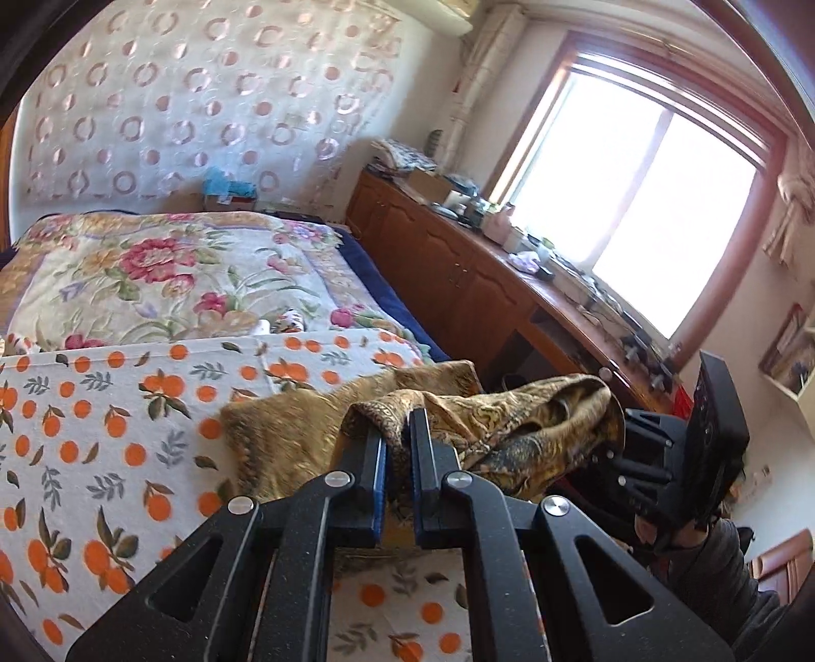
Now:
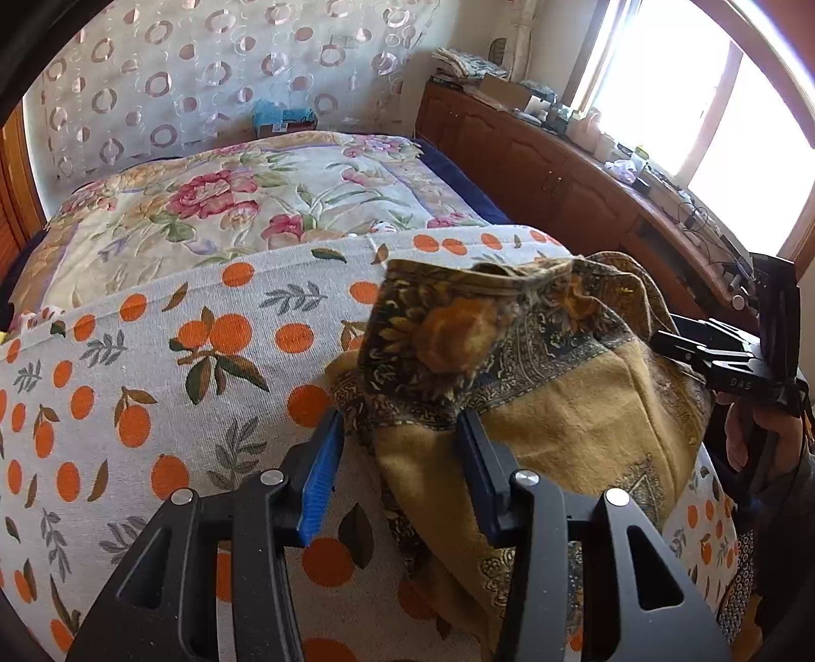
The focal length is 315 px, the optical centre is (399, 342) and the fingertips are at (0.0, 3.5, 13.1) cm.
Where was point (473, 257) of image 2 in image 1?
[324, 354]
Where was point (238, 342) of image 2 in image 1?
[177, 391]
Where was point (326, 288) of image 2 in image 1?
[227, 368]
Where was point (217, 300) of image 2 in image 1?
[166, 366]
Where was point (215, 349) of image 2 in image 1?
[164, 393]
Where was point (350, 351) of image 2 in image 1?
[234, 403]
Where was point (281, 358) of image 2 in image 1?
[199, 402]
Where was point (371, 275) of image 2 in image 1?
[254, 362]
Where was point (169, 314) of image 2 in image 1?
[138, 369]
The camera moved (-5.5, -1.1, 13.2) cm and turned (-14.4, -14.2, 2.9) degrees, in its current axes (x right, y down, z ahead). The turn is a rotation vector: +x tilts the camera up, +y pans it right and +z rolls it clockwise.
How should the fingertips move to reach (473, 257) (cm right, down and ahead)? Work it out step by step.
In image 1: (324, 354)
Lens distortion: too large to triangulate
Estimated depth ≈ 22.9 cm
Right of the camera ≈ 5.7 cm
Down from the camera ≈ -6.4 cm
Offset = (right, down, depth) - fingertips = (5.7, -6.4, 22.9) - (0.0, 3.5, 13.1) = (5.7, -9.9, 9.8) cm
Between the fingers? no
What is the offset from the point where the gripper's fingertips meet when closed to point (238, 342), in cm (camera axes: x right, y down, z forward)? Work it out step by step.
In image 1: (177, 391)
Lens distortion: too large to triangulate
Estimated depth ≈ 14.1 cm
Right of the camera ≈ -8.0 cm
Down from the camera ≈ 0.0 cm
Offset = (right, down, depth) - fingertips = (-8.0, 0.0, 14.1) - (0.0, 3.5, 13.1) = (-8.0, -3.5, 1.0) cm
Between the fingers? no
